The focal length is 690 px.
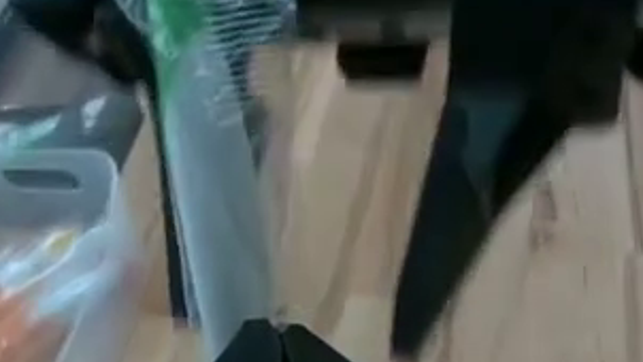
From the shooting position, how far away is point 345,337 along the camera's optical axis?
0.357 m

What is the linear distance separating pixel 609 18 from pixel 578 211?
0.259 m

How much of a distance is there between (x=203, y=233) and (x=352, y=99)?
338 millimetres

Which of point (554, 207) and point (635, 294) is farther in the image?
point (554, 207)

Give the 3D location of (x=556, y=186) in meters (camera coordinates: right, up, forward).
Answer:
(0.127, -0.004, 0.403)

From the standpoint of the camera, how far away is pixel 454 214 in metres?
0.145

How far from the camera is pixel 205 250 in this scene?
0.513ft

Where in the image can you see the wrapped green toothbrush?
(241, 292)

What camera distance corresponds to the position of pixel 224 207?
15.9cm

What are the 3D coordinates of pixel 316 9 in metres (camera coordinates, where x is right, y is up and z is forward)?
(-0.002, 0.042, 0.179)

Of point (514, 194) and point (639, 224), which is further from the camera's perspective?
point (639, 224)

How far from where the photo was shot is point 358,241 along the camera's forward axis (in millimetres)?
399

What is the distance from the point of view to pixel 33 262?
14.71 inches

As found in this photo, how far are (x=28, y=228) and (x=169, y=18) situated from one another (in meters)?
0.324

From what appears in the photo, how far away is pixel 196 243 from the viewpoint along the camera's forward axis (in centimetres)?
15.7

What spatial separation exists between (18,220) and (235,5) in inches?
13.01

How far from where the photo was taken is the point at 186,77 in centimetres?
16.2

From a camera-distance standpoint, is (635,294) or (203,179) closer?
(203,179)
